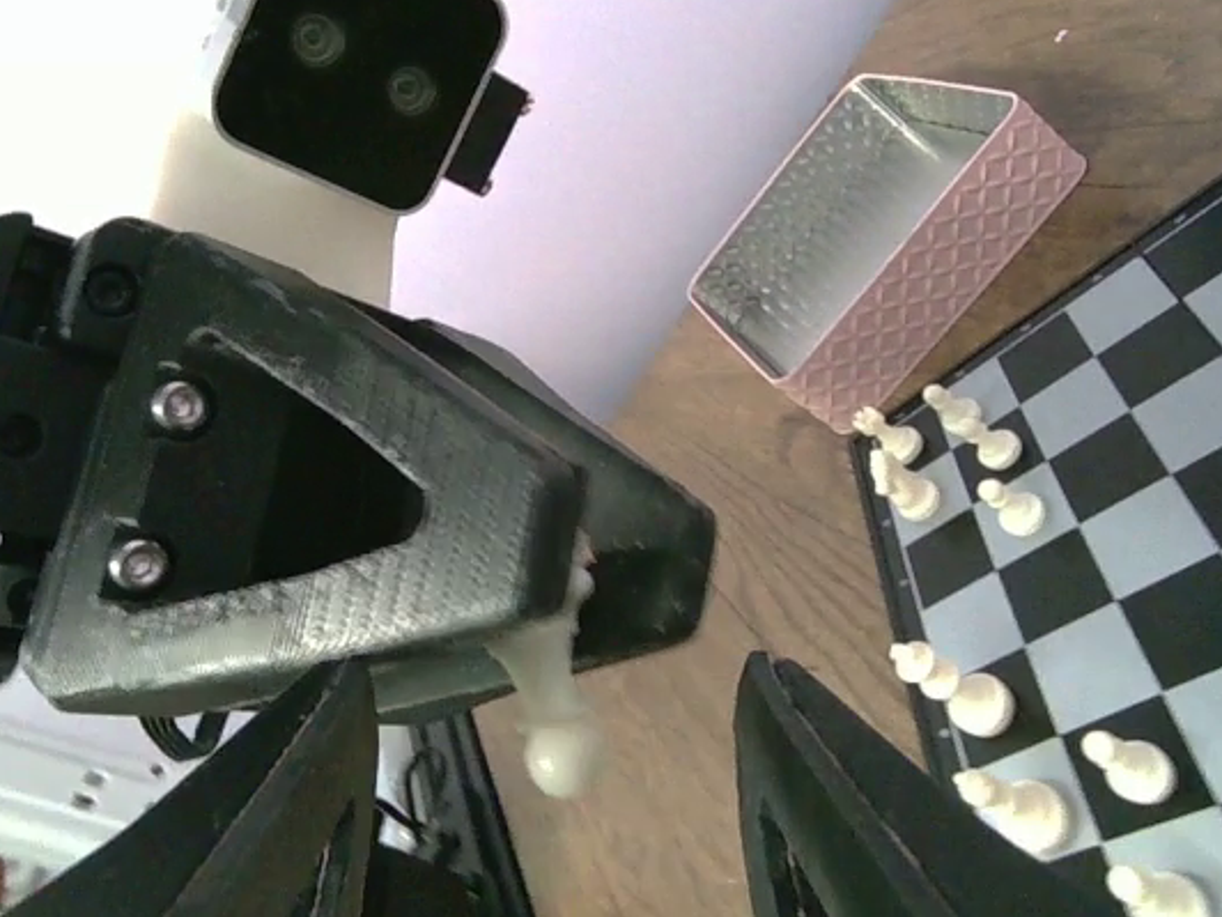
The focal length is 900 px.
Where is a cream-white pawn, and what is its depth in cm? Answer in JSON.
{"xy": [1138, 768], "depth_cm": 23.5}
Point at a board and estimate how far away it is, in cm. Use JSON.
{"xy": [1128, 619], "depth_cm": 26.6}
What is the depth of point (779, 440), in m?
0.497
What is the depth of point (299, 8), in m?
0.139
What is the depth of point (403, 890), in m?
0.445
